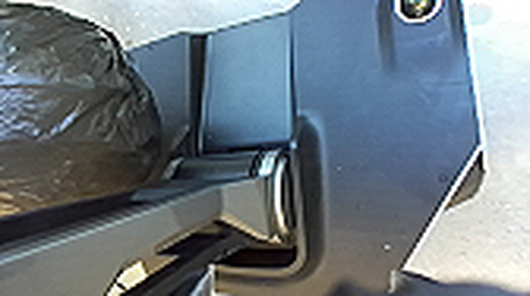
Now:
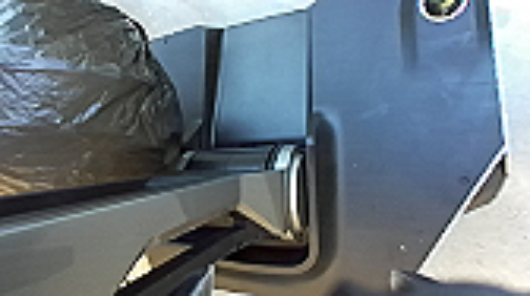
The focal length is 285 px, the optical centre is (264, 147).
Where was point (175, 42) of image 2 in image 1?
[159, 48]
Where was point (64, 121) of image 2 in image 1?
[42, 132]
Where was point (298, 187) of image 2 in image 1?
[282, 191]
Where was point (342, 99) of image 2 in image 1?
[325, 100]
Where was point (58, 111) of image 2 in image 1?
[35, 123]
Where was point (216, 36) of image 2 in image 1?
[200, 42]
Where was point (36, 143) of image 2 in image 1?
[16, 155]
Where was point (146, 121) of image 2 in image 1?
[124, 127]
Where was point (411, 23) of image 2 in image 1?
[388, 25]
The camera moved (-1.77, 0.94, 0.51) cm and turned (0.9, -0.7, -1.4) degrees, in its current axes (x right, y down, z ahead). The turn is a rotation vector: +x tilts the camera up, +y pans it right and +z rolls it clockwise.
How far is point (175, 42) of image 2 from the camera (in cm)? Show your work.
Match in image 1: (159, 48)
Lens distortion: small
Corrected for the turn = (159, 48) rotated by (-0.9, 0.7, 1.4) degrees = (166, 51)
Disparity in x = 166 − 175 = -9 px, too small to triangulate
Estimated depth ≈ 55.0 cm
